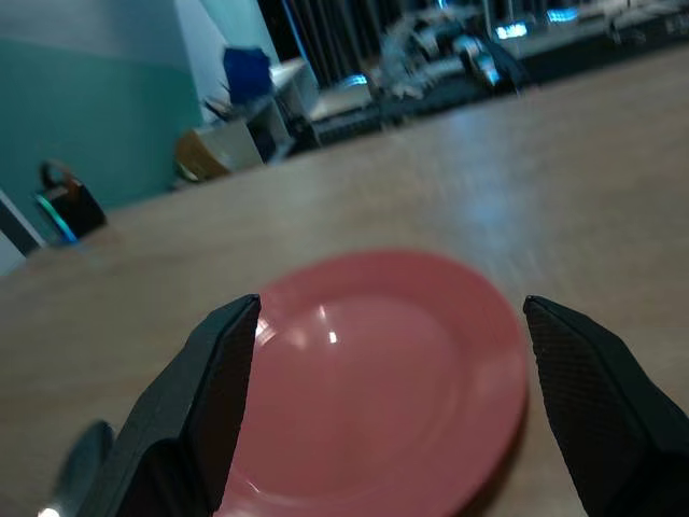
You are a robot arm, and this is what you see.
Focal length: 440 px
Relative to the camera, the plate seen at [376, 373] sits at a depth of 23.3 centimeters.
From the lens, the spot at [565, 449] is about 9.0 centimeters away.
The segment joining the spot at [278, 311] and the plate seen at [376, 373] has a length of 9.1 centimeters.
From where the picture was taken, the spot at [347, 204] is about 43.0 centimeters away.
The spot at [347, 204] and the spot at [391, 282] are 16.4 centimeters apart.
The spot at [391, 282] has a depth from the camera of 28.2 centimeters.
